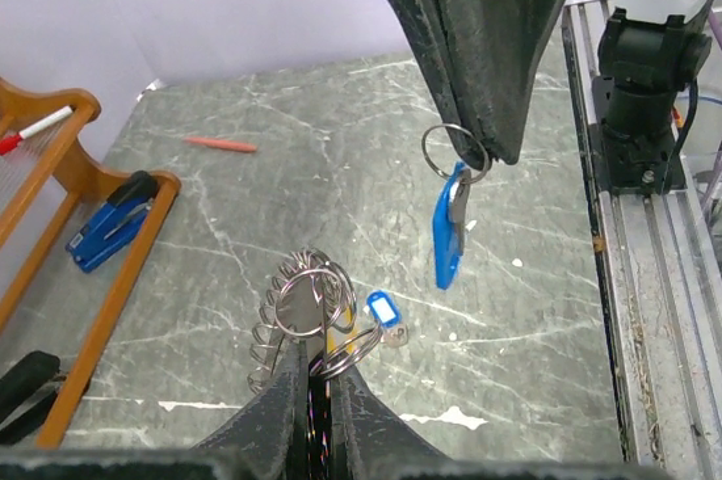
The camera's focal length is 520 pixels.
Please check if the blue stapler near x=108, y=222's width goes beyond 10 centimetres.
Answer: nope
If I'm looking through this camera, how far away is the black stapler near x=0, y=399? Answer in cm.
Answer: 52.0 centimetres
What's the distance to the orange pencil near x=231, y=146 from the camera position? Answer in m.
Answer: 0.760 metres
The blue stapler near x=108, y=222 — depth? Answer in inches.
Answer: 26.2 inches
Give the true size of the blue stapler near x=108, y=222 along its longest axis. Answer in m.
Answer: 0.150 metres
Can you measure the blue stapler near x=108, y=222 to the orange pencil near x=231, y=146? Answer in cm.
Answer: 21.3 centimetres
